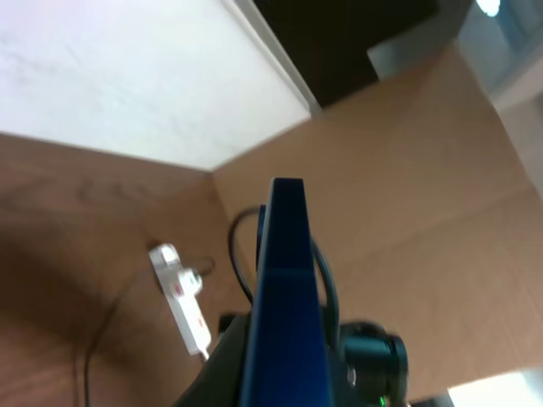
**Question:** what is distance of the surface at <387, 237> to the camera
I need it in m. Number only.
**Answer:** 0.97

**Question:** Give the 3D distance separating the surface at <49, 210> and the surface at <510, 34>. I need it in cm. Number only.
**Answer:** 330

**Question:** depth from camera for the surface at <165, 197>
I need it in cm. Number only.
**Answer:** 85

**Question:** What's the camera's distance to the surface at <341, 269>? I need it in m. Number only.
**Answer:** 1.01

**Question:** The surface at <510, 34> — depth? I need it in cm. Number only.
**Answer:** 271

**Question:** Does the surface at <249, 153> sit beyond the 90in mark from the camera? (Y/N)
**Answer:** N

